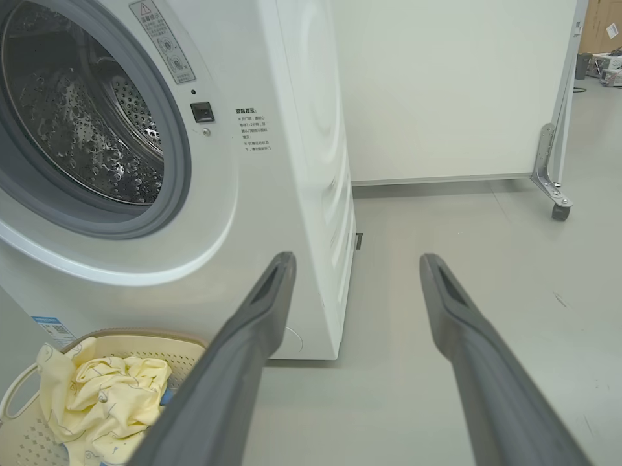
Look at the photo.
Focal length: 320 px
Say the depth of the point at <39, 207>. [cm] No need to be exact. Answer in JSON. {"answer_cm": 45}
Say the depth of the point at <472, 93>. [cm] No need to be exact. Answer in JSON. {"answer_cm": 76}
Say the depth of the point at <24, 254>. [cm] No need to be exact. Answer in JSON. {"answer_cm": 49}
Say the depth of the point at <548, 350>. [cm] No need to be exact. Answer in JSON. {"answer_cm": 48}
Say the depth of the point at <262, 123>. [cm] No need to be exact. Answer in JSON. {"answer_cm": 31}
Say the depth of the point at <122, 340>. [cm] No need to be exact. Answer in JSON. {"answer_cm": 52}
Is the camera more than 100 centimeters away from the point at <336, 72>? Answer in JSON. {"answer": false}
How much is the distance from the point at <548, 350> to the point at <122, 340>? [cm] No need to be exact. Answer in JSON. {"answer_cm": 68}
